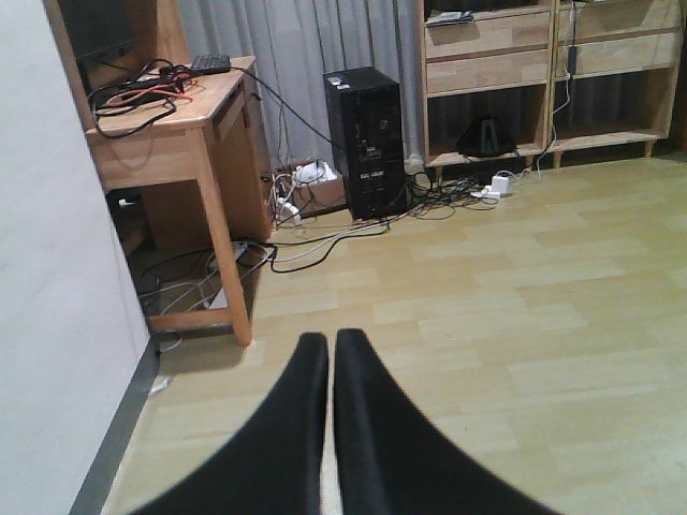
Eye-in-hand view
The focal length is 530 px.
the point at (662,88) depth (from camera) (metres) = 2.6
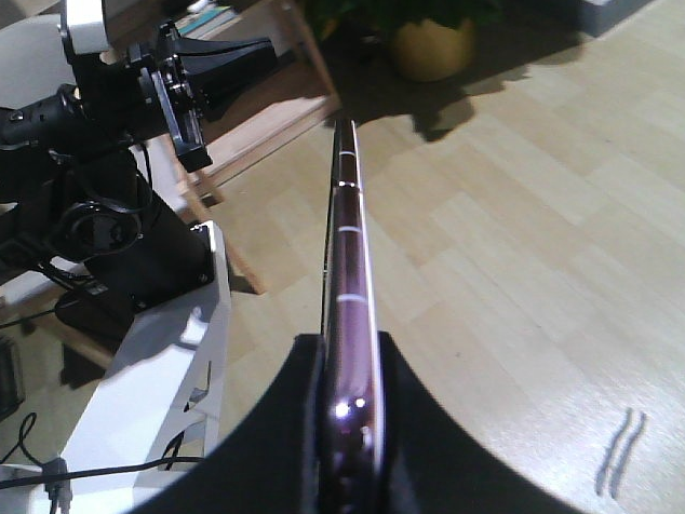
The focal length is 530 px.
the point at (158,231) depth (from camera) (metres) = 0.5
